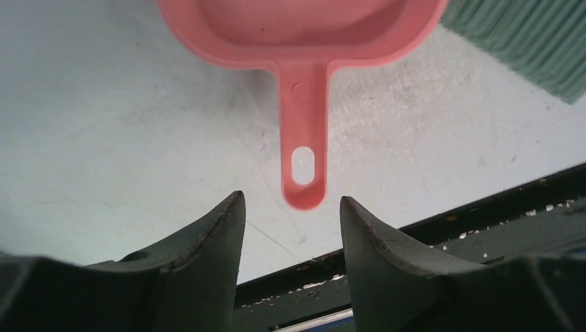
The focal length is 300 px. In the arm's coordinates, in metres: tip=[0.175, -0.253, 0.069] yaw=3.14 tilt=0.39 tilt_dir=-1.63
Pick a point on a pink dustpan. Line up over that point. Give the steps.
Pink dustpan: pixel (298, 38)
Spot straight below the gripper: (290, 174)
Gap right in the image ≈ 0.006 m
Gap up in the image ≈ 0.071 m
Image right, in the arm's axes = (cos(yaw), sin(yaw)) = (cos(3.14), sin(3.14)) = (-1.000, 0.002)
Image up, in the arm's axes = (-sin(yaw), cos(yaw)) = (-0.002, -1.000)
Move = gap right · image right + gap up · image up = 0.006 · (-1.000, 0.002) + 0.071 · (-0.002, -1.000) = (-0.006, -0.071) m
New position = tip + move = (0.175, -0.253) + (-0.006, -0.071) = (0.169, -0.324) m
Distance to move = √((-0.006)² + (-0.071)²) = 0.071 m
Lined up to begin with (within 0.02 m)? 0.071 ≥ 0.02, so no
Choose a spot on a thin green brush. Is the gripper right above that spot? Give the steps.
Thin green brush: pixel (530, 31)
Spot straight below the gripper: (290, 174)
Gap right in the image ≈ 0.139 m
Gap up in the image ≈ 0.075 m
Image right, in the arm's axes = (cos(yaw), sin(yaw)) = (cos(3.14), sin(3.14)) = (-1.000, 0.002)
Image up, in the arm's axes = (-sin(yaw), cos(yaw)) = (-0.002, -1.000)
Move = gap right · image right + gap up · image up = 0.139 · (-1.000, 0.002) + 0.075 · (-0.002, -1.000) = (-0.139, -0.075) m
New position = tip + move = (0.175, -0.253) + (-0.139, -0.075) = (0.036, -0.328) m
Distance to move = √((-0.139)² + (-0.075)²) = 0.158 m
Lined up (within 0.02 m)? 0.158 ≥ 0.02, so no
